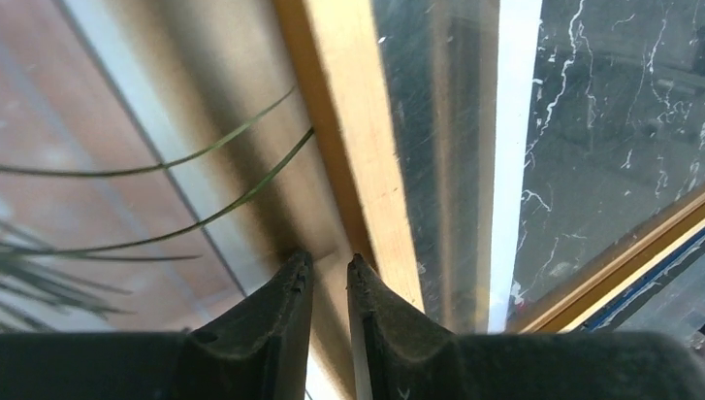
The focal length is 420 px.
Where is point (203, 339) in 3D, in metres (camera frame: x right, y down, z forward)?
(-0.026, 0.024, 0.071)

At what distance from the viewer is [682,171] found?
30.7cm

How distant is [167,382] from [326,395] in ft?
0.65

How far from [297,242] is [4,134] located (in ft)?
0.28

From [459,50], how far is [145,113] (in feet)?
0.32

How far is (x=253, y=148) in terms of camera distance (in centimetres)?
11.9

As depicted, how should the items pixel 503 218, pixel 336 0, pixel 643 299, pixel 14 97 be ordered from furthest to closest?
pixel 643 299 → pixel 503 218 → pixel 336 0 → pixel 14 97

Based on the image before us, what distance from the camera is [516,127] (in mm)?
179

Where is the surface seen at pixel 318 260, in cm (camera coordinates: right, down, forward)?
(-1.3, 2.3, 15.7)

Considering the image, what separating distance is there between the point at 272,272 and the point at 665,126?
0.821 ft

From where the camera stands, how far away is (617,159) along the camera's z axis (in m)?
0.25

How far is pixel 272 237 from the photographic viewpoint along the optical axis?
13.9cm

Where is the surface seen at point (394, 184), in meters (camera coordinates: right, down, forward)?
(0.015, -0.005, 0.150)

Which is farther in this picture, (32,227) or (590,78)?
(590,78)

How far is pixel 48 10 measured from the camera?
3.12 inches

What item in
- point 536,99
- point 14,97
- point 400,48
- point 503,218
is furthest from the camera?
point 503,218

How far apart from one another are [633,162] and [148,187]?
271 millimetres

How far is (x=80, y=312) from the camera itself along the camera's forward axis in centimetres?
11.6

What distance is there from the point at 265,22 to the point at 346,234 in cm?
8.1

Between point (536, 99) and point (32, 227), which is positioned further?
point (536, 99)

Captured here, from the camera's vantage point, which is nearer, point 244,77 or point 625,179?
point 244,77

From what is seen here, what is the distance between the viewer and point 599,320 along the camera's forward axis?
15.88 inches

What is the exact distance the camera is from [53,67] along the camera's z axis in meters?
0.08
